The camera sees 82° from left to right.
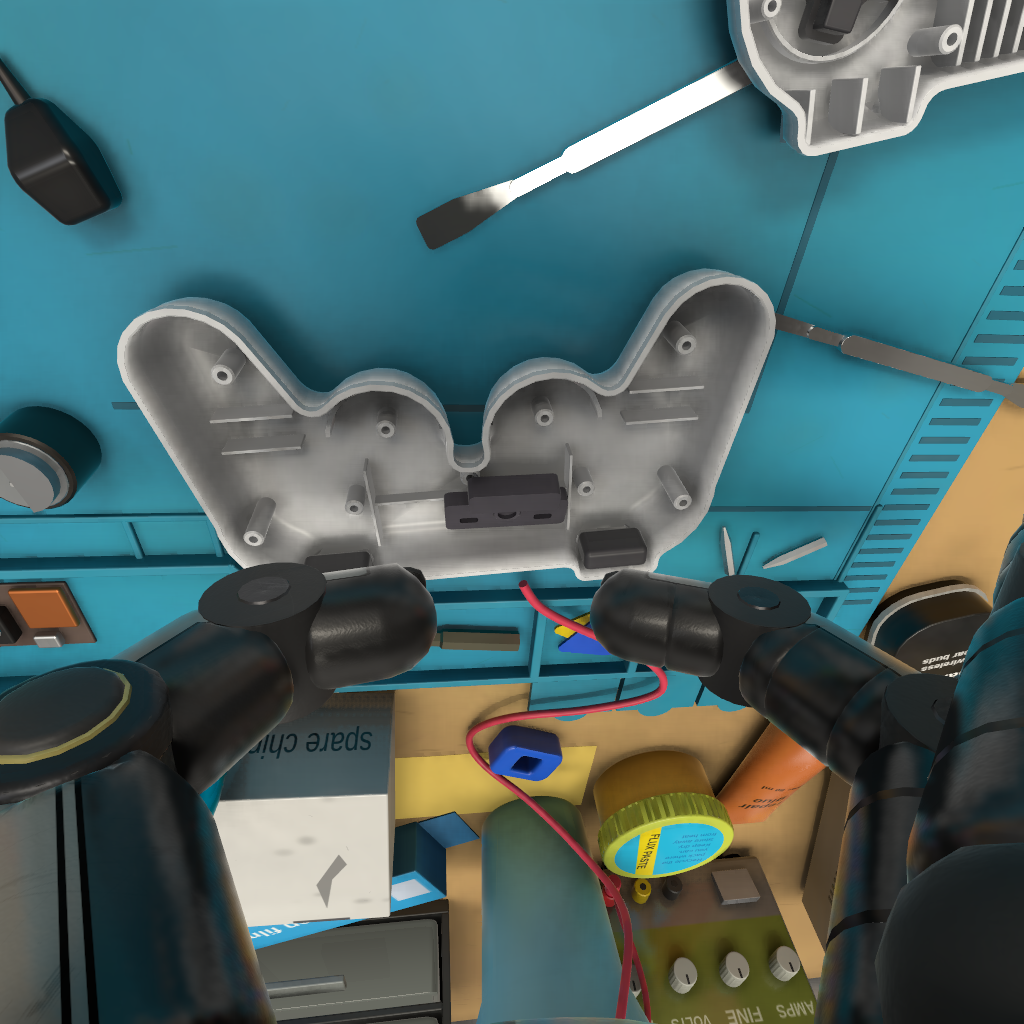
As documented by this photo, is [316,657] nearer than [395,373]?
Yes

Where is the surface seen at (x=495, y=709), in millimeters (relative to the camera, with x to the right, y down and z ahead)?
(-8, 91, 271)

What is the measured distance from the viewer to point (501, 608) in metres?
0.227

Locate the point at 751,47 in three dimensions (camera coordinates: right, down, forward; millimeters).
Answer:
(47, -91, 115)

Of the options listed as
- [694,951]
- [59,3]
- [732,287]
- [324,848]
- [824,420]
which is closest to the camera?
[59,3]

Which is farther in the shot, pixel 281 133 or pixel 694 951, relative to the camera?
pixel 694 951

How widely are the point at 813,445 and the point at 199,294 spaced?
0.189 metres

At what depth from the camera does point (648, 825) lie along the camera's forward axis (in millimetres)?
277

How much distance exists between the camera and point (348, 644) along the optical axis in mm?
123

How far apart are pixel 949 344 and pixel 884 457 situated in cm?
4.0

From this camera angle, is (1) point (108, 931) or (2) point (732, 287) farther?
(2) point (732, 287)

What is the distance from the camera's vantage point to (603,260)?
153 millimetres

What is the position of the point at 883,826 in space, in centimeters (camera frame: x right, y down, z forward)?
(5.1, 4.3, 8.0)

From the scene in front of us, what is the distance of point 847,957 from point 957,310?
178 mm

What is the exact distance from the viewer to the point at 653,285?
15.9 centimetres

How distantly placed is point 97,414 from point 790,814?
0.420 meters

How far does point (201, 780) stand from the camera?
10.1 centimetres

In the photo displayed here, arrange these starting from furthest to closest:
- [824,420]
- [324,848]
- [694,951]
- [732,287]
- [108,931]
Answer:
[694,951], [324,848], [824,420], [732,287], [108,931]

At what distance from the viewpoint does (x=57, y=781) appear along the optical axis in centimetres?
8.0

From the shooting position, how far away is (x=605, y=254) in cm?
15.2

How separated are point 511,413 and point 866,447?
123 mm

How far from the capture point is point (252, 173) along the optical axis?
133mm
